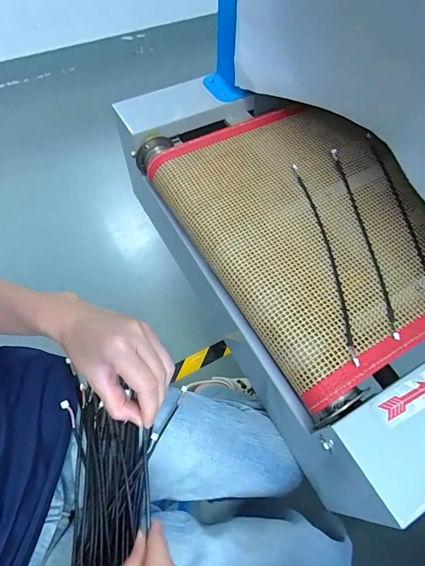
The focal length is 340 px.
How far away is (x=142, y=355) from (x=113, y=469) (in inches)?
6.21

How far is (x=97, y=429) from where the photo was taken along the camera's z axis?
0.352 meters

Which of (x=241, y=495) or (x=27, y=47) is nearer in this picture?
(x=241, y=495)

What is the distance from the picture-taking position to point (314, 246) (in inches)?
16.33

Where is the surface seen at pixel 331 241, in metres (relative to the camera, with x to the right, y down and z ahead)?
(0.146, -0.052, 0.414)

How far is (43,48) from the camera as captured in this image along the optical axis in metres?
1.611

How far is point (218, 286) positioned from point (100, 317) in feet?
0.629

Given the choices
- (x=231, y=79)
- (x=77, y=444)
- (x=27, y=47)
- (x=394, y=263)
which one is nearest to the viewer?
(x=77, y=444)

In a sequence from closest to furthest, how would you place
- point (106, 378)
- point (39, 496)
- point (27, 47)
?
1. point (106, 378)
2. point (39, 496)
3. point (27, 47)

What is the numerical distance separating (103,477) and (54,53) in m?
2.003

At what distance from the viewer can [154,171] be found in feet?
1.599

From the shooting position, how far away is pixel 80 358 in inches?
10.46

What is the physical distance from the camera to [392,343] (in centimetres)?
34.6

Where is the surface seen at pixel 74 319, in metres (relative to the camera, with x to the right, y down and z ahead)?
(-0.117, 0.031, 0.285)

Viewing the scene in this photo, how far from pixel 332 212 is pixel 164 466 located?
0.372 metres

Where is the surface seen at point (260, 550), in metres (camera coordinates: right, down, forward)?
(0.051, 0.285, 0.358)

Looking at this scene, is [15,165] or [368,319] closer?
[368,319]

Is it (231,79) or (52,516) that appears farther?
(231,79)

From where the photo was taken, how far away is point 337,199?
1.463 ft

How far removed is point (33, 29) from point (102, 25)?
476 millimetres

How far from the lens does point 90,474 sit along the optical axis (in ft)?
1.095

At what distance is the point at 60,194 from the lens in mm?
1846

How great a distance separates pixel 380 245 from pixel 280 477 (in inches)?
12.63
